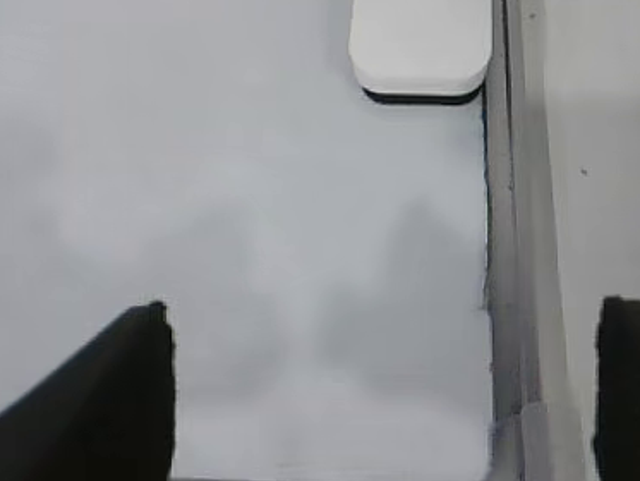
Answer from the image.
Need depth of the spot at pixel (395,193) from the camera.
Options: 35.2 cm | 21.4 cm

35.2 cm

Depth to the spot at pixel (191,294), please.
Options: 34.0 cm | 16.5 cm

34.0 cm

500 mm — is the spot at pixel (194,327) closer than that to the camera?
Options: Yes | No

Yes

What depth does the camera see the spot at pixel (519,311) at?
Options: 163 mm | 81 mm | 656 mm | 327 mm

327 mm

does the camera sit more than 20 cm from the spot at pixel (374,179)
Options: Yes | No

Yes

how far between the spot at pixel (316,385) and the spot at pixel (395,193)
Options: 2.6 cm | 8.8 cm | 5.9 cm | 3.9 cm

8.8 cm

